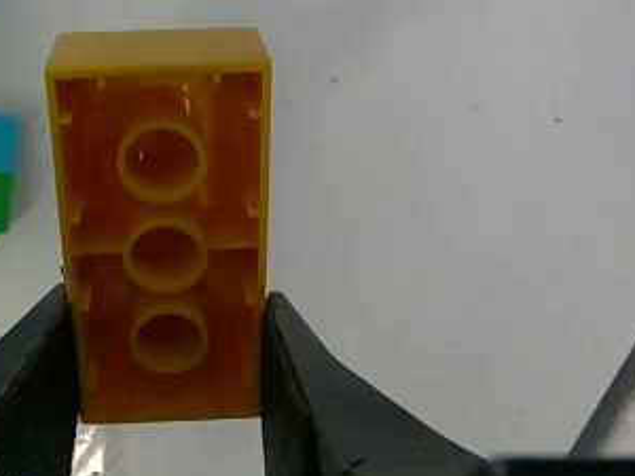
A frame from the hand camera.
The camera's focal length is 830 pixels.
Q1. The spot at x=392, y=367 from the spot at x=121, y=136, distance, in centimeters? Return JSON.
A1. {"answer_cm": 25.3}

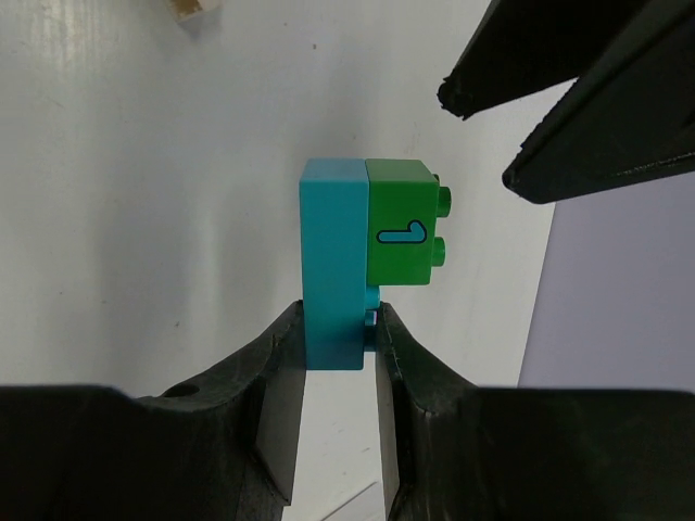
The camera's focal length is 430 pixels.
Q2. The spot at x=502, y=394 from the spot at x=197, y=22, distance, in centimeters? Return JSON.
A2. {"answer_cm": 23.7}

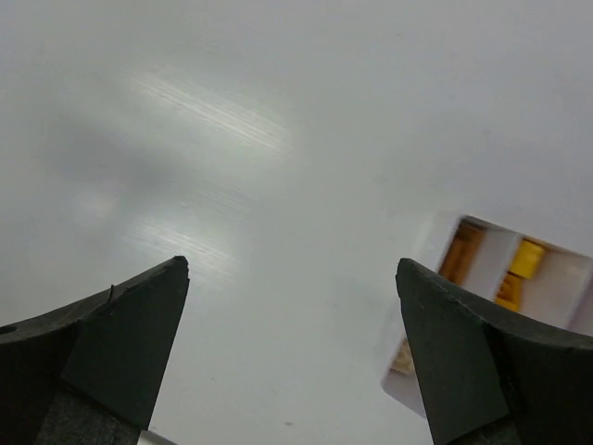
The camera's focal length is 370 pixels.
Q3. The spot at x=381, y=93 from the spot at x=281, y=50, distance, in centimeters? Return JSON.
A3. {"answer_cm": 12.2}

